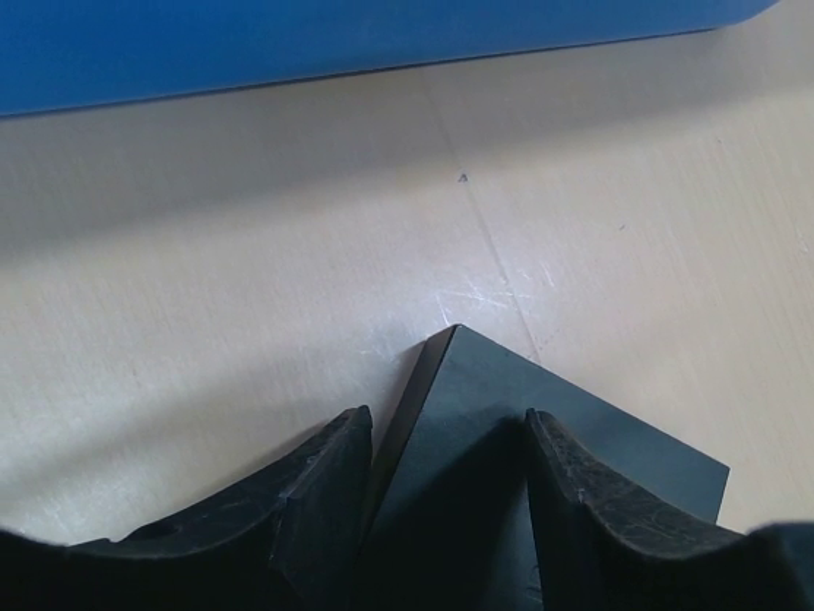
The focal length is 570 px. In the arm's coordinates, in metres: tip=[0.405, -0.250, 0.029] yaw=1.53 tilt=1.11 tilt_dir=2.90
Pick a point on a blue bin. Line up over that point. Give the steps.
Blue bin: pixel (67, 51)
Spot straight below the gripper: (447, 421)
Offset right in the picture ≈ -0.086 m
Offset up in the picture ≈ 0.068 m
Picture right, in the arm's axes = (cos(yaw), sin(yaw)) = (cos(1.53), sin(1.53)) = (0.041, 0.999)
Picture up, in the arm's axes = (-sin(yaw), cos(yaw)) = (-0.999, 0.041)
Move = offset right * picture right + offset up * picture up = -0.086 * (0.041, 0.999) + 0.068 * (-0.999, 0.041) = (-0.071, -0.083) m
Goal = tip + move = (0.405, -0.250) + (-0.071, -0.083) = (0.334, -0.333) m
Distance to move = sqrt((-0.071)^2 + (-0.083)^2) = 0.109 m
Lined up already (within 0.02 m)? 0.109 >= 0.02, so no
